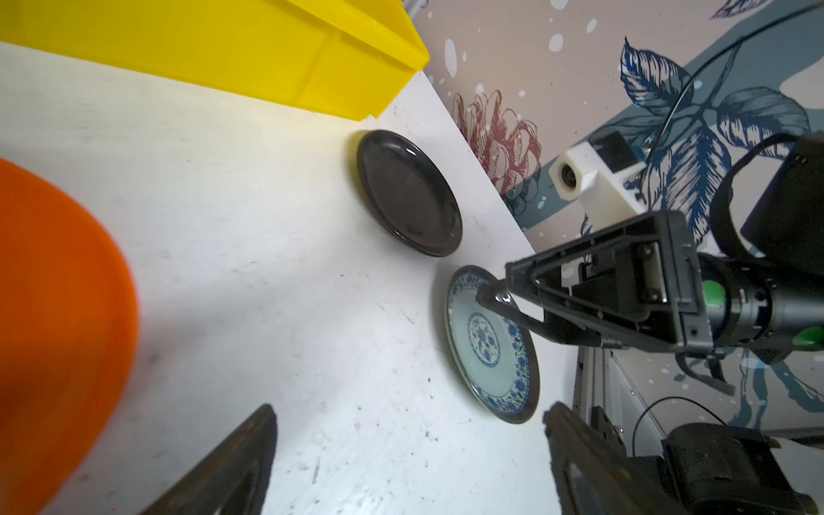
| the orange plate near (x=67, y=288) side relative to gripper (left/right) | Left. |
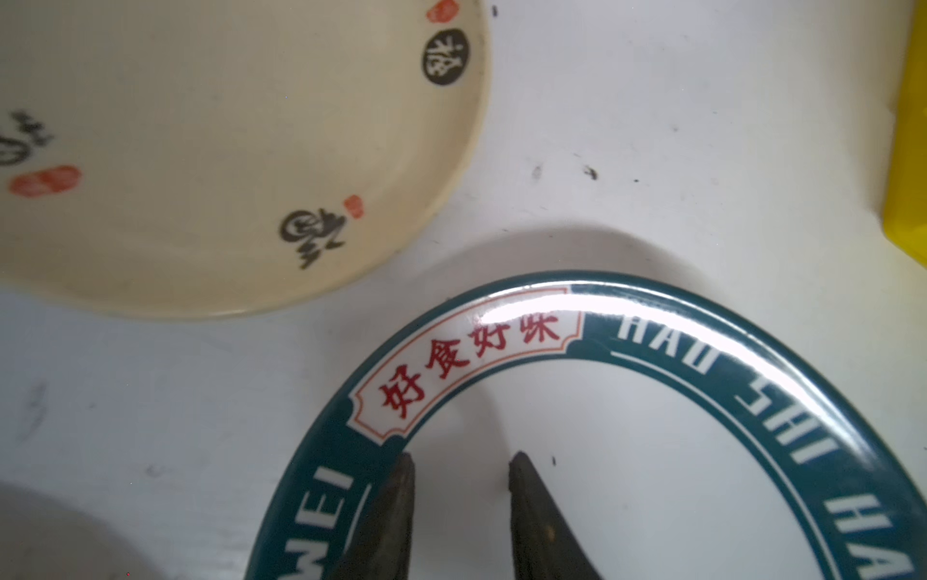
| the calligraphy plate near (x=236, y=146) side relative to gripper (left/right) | Left. |
